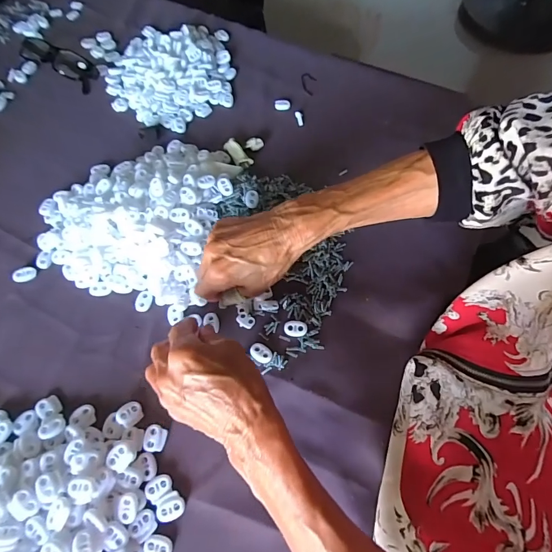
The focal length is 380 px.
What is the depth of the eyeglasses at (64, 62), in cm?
53.8
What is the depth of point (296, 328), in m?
0.377
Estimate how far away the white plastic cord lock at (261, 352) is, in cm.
36.7
